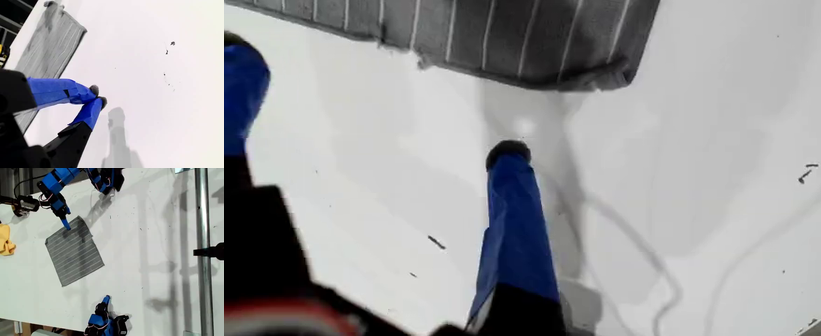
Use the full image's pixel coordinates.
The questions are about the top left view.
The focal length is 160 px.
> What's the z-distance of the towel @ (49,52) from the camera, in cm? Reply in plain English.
The towel @ (49,52) has a depth from the camera of 33.1 cm.
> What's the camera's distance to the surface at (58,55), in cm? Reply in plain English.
The surface at (58,55) has a depth from the camera of 29.5 cm.
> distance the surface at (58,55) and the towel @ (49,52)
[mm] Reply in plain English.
As the crow flies, the surface at (58,55) to the towel @ (49,52) is 50 mm.
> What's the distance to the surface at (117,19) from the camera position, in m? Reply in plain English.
The range from the camera to the surface at (117,19) is 0.208 m.
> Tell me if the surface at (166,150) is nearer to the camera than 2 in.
Nope.
